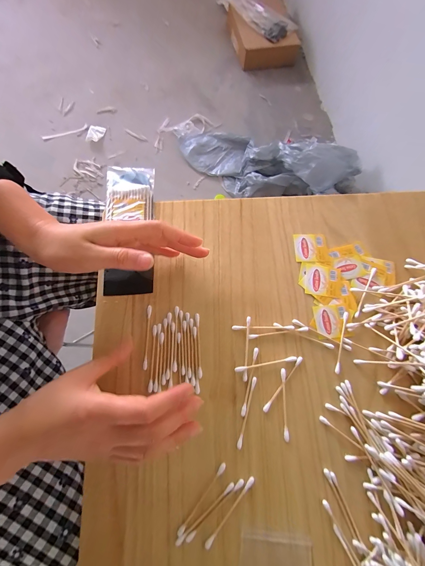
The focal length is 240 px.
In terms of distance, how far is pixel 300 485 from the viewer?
0.24 m

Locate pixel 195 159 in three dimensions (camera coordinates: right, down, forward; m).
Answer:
(-0.068, -0.495, 0.951)

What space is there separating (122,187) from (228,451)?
338 mm

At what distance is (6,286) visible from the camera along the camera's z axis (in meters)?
0.29

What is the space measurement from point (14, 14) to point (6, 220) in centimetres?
184.8

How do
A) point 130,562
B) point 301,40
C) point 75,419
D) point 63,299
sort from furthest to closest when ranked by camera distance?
point 301,40 → point 63,299 → point 130,562 → point 75,419

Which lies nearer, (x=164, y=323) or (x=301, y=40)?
(x=164, y=323)

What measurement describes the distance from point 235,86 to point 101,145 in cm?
65.6

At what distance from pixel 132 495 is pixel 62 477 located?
100 millimetres

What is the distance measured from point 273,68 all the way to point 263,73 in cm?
4.7

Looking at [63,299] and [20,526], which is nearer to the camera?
[20,526]

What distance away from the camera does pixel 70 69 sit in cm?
109.5

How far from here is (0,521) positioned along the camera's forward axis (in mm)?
234

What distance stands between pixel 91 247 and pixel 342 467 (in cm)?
32.5

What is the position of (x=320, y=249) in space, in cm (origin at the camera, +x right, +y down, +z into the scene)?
(13.8, -4.3, 30.5)

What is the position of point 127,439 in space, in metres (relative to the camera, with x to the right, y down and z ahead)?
(-0.070, 0.130, 0.197)

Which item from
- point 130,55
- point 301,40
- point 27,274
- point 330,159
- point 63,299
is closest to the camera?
point 27,274

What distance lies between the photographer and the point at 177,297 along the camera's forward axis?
287mm

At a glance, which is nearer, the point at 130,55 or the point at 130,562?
the point at 130,562

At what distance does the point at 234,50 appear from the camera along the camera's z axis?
1085 mm

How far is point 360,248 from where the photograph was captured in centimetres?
30.7

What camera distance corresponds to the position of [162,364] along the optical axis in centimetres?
26.5

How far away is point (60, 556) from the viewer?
0.24 meters
